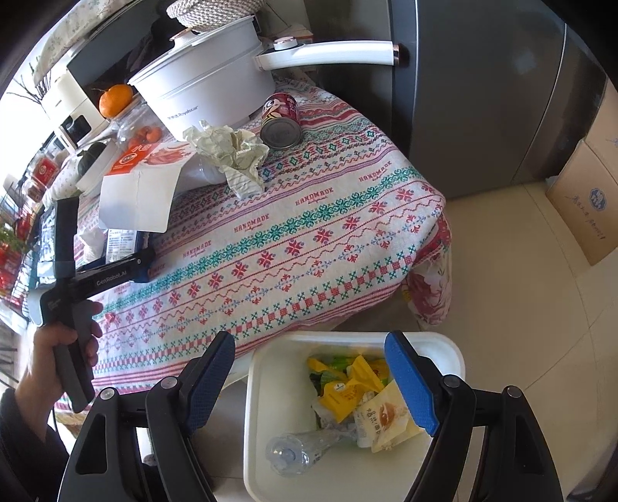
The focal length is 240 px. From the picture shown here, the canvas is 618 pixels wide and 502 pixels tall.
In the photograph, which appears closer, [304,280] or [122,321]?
[304,280]

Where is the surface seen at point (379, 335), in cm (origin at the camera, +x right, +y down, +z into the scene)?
(6.7, 6.3, 22.1)

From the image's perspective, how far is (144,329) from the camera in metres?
0.221

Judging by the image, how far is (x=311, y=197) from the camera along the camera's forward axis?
0.763ft

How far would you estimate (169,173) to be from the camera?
19.6 centimetres

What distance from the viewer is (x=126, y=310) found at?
237mm

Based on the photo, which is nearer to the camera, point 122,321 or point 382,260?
point 382,260

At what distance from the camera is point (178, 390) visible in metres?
0.069

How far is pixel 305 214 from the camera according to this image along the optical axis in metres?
0.228

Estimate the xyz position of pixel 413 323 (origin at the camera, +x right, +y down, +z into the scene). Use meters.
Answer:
(0.205, 0.104, 0.437)

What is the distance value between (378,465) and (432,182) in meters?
0.556

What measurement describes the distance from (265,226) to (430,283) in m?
0.207

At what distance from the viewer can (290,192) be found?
0.801 feet

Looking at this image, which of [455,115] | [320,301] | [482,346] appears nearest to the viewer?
[320,301]

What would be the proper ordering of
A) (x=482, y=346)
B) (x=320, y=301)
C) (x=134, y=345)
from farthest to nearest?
(x=482, y=346)
(x=134, y=345)
(x=320, y=301)

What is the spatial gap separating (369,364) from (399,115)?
433mm

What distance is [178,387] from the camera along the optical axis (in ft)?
0.231

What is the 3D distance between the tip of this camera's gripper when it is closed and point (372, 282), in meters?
0.085

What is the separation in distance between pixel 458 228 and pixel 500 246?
0.133 metres

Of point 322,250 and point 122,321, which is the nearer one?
point 322,250

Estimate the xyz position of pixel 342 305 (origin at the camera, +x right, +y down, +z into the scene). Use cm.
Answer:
(2.6, 2.8, 19.4)

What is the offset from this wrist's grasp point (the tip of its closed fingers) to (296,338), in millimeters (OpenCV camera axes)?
(-15, 31, 105)

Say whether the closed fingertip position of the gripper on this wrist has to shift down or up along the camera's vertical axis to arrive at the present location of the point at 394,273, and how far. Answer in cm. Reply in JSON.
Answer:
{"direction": "up", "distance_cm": 3.4}

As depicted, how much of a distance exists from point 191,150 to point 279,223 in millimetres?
138

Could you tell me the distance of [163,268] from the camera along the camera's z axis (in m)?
0.246

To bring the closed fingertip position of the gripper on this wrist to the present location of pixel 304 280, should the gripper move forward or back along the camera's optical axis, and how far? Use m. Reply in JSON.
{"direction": "forward", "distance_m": 0.067}

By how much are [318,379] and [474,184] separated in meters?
0.581
